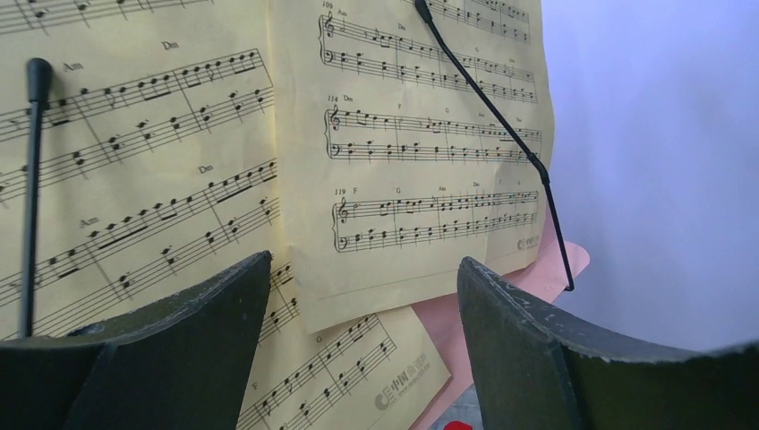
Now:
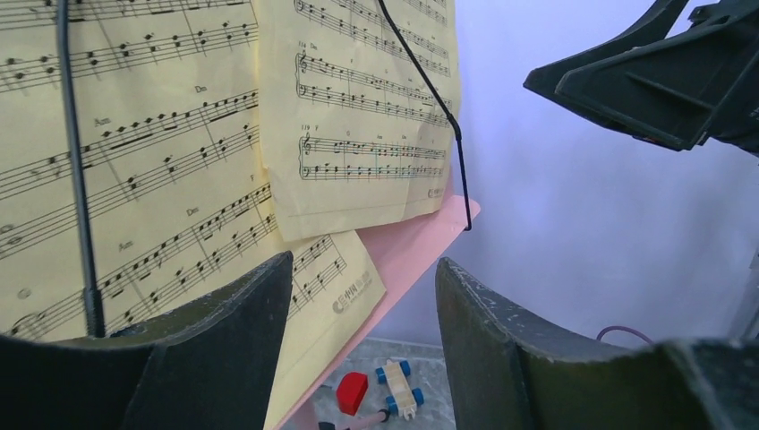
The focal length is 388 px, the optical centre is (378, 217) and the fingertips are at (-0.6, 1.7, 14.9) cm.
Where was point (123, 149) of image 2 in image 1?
[113, 247]
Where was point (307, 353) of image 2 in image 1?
out of view
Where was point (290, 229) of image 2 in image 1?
[321, 313]
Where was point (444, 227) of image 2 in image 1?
[539, 286]
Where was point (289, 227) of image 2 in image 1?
[319, 312]
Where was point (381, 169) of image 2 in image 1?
[447, 227]
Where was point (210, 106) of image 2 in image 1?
[218, 185]
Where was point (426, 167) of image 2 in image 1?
[512, 215]
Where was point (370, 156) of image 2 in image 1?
[431, 213]
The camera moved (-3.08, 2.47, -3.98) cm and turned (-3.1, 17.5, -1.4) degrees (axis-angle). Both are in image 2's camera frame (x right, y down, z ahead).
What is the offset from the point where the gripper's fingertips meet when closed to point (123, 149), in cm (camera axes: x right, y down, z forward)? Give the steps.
In image 1: (113, 247)
Lens distortion: small
Corrected for the turn = (113, 247) rotated by (3.1, -17.5, 1.4) degrees = (-115, 222)
Parallax in x = -115 - 123 = -238 px
Pixels from centre = -115 - 378 = -493 px
Depth = (focal length * move right - pixels from centre * move ahead) / parallax = (388 * (-3.08) - (-493) * (-3.98)) / (-238) = (-1195.04 - 1962.14) / (-238) = -3157.18 / (-238) = 13.3 cm
Right of the camera: about -8.9 cm
Down from the camera: about -2.4 cm
From the fingertips = (right, down, depth) - fingertips = (-8.9, -2.4, 13.3) - (-0.6, 1.7, 14.9) = (-8.3, -4.1, -1.6) cm
Is that point where the fingertips would close? no
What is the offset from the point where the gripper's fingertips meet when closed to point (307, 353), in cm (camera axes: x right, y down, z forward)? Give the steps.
In image 1: out of view, so can't triangulate
Depth: about 18.9 cm
Right of the camera = (x - centre x) * depth / focal length = (307 - 378) * 18.9 / 388 = -3.5 cm
Down from the camera = (y - centre y) * depth / focal length = (353 - 217) * 18.9 / 388 = 6.6 cm
From the fingertips = (right, down, depth) - fingertips = (-3.5, 6.6, 18.9) - (-0.6, 1.7, 14.9) = (-2.9, 4.9, 4.0) cm
Is that point where the fingertips would close? no
